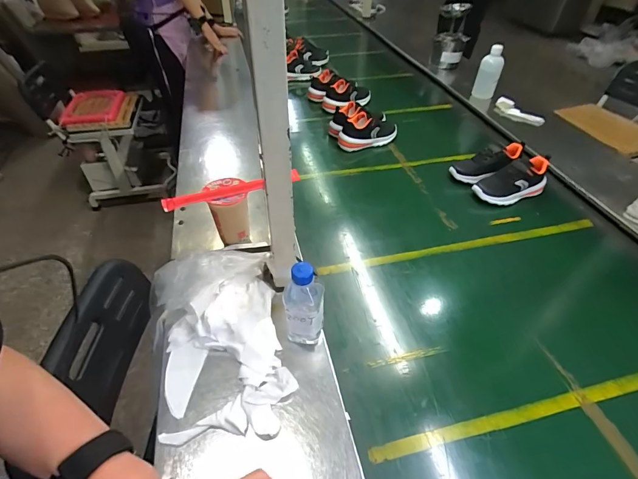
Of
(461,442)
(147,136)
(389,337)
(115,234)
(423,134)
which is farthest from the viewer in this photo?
(147,136)

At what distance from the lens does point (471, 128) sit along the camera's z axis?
1268mm

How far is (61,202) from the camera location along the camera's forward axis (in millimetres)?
1877

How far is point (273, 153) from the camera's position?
0.482 m

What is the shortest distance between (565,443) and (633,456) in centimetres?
9.2

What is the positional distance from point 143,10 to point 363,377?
5.498 feet

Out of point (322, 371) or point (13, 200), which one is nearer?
point (322, 371)

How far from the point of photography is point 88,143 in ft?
5.333

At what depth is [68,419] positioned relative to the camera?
312mm

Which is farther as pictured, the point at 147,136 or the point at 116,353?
the point at 147,136

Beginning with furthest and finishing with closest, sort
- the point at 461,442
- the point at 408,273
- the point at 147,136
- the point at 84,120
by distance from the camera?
the point at 147,136 > the point at 84,120 > the point at 408,273 > the point at 461,442

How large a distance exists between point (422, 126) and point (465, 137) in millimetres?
183

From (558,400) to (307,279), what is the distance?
43.9cm

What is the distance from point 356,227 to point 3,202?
2.118m

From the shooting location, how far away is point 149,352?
4.303 feet

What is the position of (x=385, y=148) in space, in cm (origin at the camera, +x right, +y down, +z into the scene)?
(20.6, -28.3, 109.3)

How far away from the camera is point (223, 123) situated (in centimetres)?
113.2

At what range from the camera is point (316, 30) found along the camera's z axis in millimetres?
1794

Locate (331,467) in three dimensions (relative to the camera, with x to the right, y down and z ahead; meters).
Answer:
(0.017, 0.302, 0.468)

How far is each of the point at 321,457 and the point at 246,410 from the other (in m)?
0.121

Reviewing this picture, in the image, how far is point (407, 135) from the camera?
46.08 inches

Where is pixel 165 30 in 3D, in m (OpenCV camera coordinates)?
(-0.656, -0.893, 1.512)

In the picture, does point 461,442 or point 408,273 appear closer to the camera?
point 461,442
